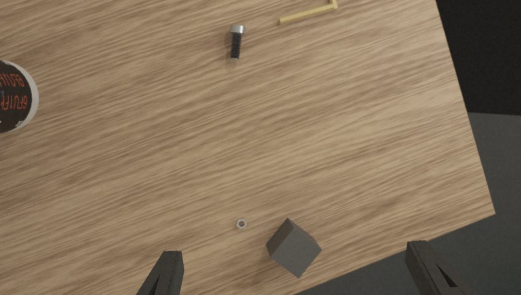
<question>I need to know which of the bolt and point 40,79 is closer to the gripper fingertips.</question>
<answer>Of the bolt and point 40,79, the one the claw is nearest to is the bolt.</answer>
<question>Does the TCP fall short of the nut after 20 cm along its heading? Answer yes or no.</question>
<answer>yes</answer>
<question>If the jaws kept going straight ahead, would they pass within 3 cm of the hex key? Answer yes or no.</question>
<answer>no</answer>
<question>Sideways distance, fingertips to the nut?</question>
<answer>Laterally, the nut lies away from the gripper tips by 2.5 cm to the left.</answer>
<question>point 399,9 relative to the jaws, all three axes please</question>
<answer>The three-part move needed to put the fingertips on point 399,9 is 13.6 cm to the right, 3.1 cm up and 33.6 cm forward.</answer>
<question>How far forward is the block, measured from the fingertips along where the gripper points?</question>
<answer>To be level with the block, the gripper must still advance 21.5 cm.</answer>
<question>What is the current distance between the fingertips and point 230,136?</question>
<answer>Measured at the fingertips, my distance to point 230,136 is 29.3 cm.</answer>
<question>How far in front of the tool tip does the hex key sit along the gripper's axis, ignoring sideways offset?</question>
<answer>The remaining forward travel before the fingers are even with the hex key is 32.0 cm.</answer>
